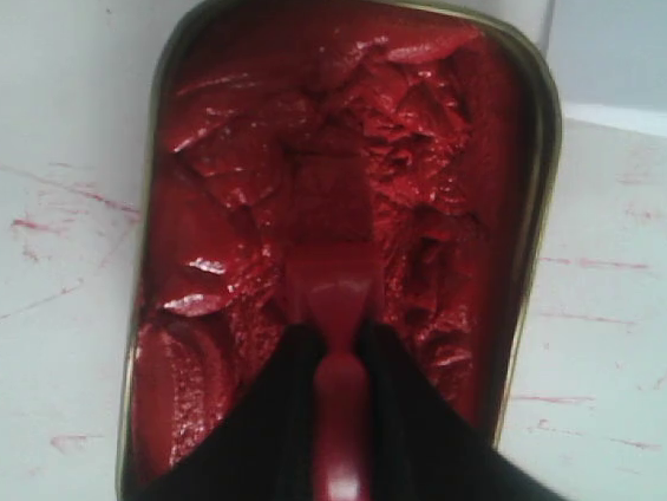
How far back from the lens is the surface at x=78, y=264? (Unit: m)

0.146 m

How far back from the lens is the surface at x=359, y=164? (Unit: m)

0.117 m

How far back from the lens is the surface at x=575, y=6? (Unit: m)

0.135 m

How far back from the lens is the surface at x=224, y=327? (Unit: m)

0.120 m

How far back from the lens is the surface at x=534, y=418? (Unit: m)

0.162 m

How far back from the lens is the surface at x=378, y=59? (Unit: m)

0.115 m

